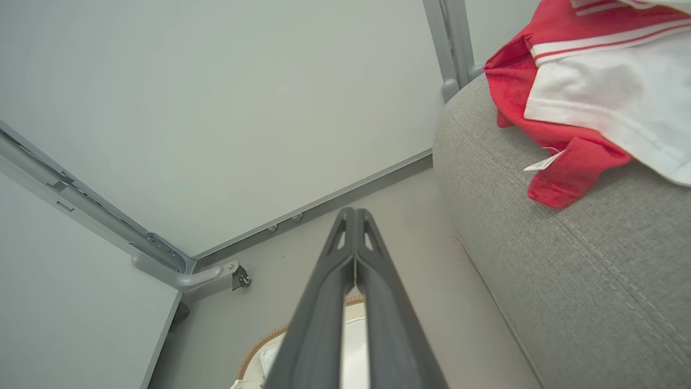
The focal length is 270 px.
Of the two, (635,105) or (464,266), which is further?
(464,266)

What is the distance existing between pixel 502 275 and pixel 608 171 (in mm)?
138

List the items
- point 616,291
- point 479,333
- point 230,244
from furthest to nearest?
point 230,244 > point 479,333 > point 616,291

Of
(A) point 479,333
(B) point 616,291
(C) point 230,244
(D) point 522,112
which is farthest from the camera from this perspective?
(C) point 230,244

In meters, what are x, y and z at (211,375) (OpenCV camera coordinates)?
(-0.355, 0.421, 0.670)

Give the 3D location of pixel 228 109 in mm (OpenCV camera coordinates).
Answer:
(-281, -249, 618)

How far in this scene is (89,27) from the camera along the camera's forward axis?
0.476 meters

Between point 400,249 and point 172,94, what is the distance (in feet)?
2.121

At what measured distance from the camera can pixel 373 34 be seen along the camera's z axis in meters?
0.545

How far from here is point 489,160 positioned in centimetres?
27.6

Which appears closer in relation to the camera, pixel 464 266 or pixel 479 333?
pixel 479 333

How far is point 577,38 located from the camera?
0.192 metres

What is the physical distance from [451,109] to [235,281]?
73.4 cm

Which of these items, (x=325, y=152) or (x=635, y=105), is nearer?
(x=635, y=105)

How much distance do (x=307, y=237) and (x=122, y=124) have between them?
22.05 inches

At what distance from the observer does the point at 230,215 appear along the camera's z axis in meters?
0.819

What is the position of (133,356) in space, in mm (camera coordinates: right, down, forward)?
(-535, 354, 628)

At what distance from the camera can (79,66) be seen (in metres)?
0.519

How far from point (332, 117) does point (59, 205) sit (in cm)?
70.5

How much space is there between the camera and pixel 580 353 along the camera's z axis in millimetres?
182

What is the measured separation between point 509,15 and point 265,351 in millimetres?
835

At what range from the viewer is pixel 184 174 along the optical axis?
71.5 cm

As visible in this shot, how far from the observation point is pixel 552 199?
19.4 cm
